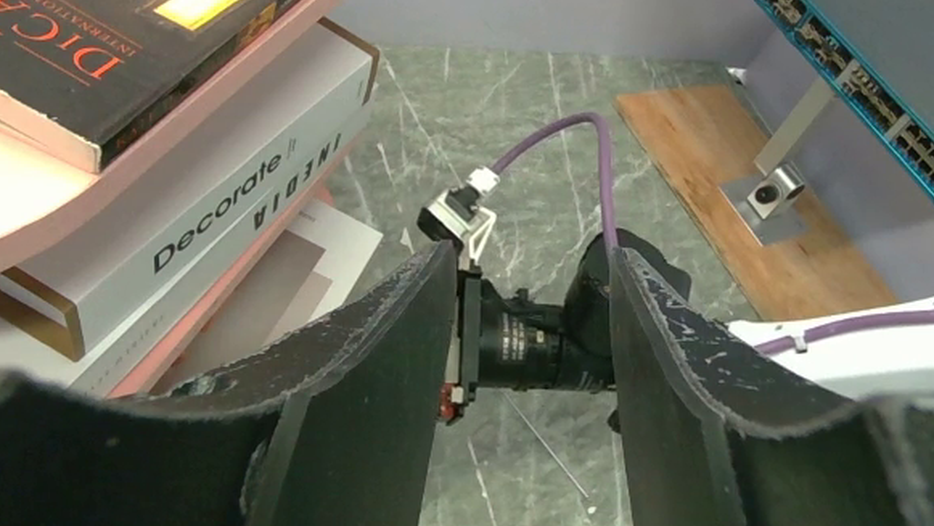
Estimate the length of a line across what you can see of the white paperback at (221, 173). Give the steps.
Physical span ≈ 21.6 cm
Edge pixels: (20, 325), (376, 57)
Span in pixels = √((376 - 20)² + (325 - 57)²) = 446 px
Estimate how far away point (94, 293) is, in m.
0.268
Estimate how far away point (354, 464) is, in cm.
7.5
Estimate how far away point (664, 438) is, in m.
0.072
